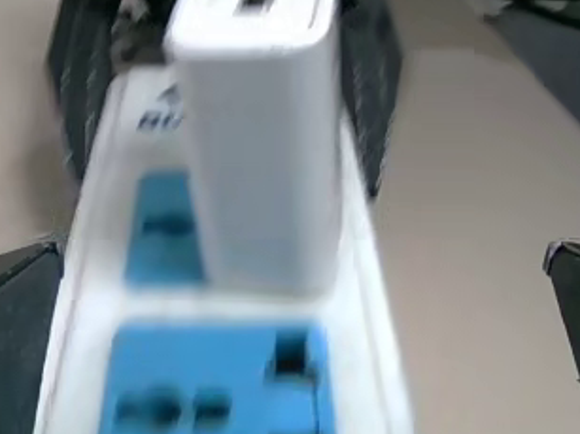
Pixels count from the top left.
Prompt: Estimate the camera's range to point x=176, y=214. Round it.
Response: It's about 14 cm away.

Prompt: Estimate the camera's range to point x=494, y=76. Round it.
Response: It's about 26 cm away.

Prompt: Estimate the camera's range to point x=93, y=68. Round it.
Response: It's about 18 cm away.

